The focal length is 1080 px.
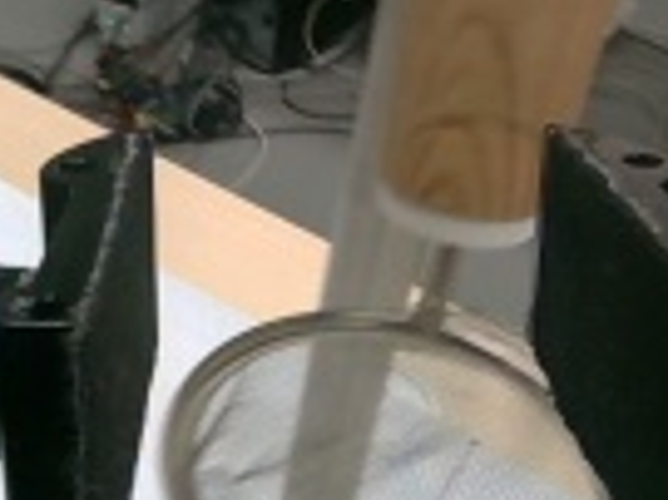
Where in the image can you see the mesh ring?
[398, 492]

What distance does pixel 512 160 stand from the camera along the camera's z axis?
0.19 metres

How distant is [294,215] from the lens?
5.139ft

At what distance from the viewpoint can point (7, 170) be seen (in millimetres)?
557

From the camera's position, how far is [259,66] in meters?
1.82

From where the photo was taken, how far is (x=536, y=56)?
0.18m

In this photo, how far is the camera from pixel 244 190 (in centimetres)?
159.0

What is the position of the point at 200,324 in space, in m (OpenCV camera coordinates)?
(-0.061, 0.033, 0.486)

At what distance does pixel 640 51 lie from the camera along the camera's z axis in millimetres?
2130

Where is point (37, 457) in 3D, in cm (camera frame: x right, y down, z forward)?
(-2.1, 1.5, 7.5)

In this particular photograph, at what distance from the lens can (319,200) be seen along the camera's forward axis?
160.2cm
